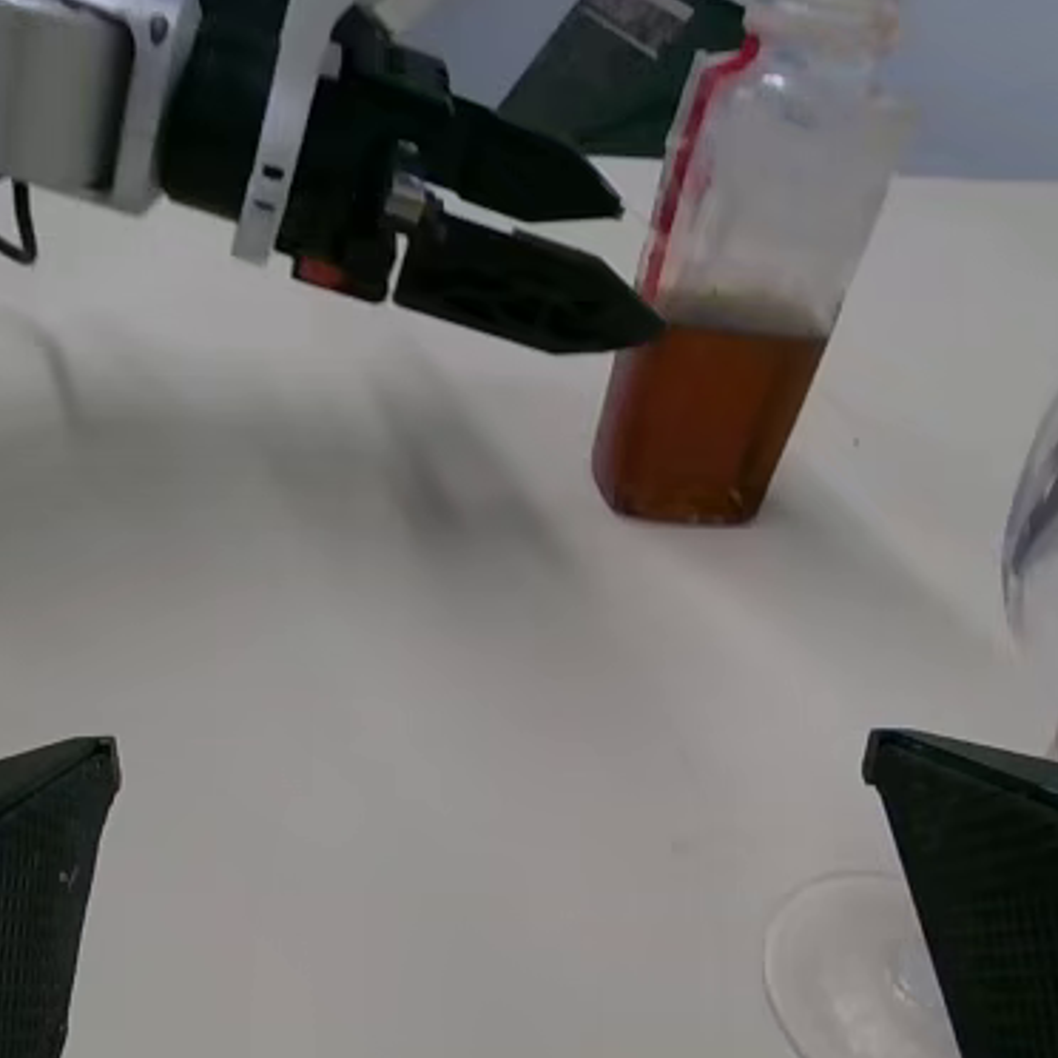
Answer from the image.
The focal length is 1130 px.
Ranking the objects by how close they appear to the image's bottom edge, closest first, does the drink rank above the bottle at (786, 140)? Yes.
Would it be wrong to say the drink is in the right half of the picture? No.
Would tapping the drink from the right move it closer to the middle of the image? Yes.
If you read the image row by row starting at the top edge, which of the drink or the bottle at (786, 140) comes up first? The bottle.
